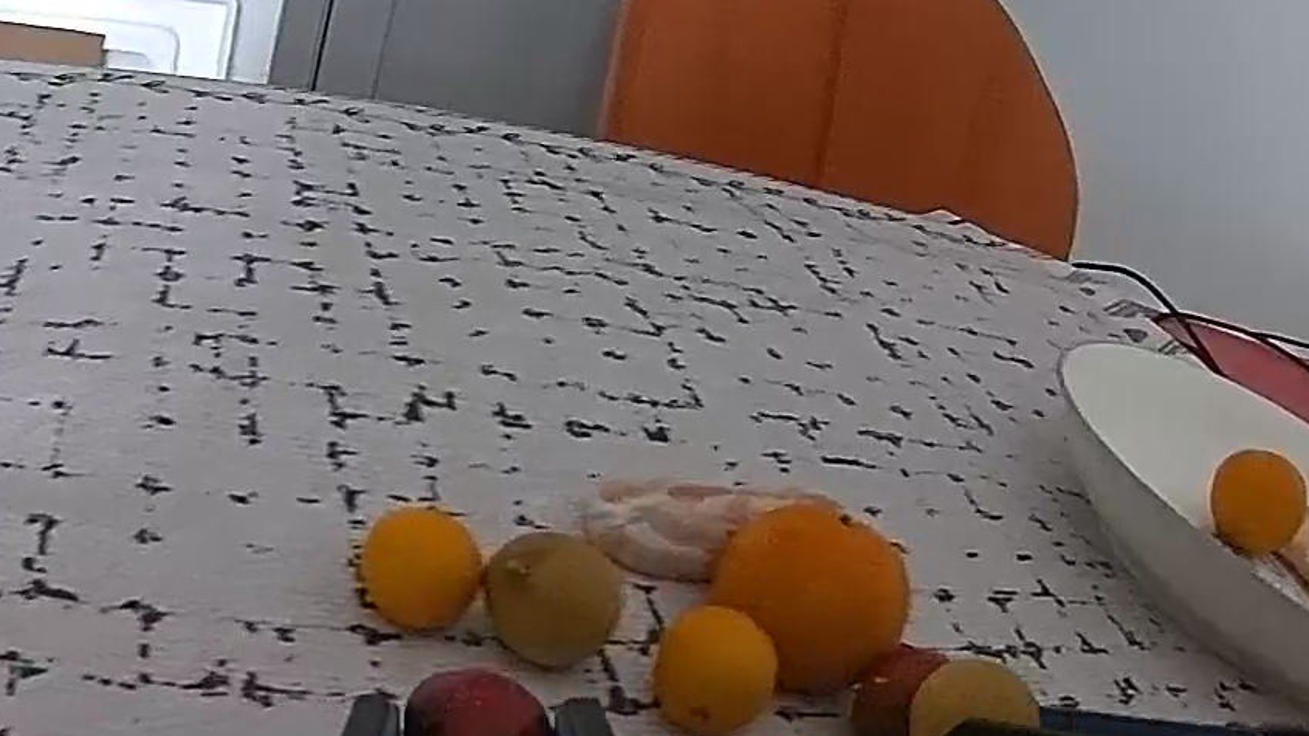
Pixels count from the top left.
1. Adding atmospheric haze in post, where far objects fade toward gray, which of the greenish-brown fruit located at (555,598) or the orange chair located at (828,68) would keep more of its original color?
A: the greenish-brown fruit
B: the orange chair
A
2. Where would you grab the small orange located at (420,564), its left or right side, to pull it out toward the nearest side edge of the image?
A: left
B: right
A
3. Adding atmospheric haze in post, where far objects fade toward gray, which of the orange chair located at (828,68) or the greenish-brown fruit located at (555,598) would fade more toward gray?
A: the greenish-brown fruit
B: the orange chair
B
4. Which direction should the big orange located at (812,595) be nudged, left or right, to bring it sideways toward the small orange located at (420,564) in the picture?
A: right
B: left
B
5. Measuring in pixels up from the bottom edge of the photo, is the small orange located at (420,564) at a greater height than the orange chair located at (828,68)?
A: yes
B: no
B
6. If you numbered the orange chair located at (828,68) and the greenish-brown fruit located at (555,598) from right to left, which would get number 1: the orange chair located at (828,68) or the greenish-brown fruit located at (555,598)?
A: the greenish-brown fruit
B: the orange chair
B
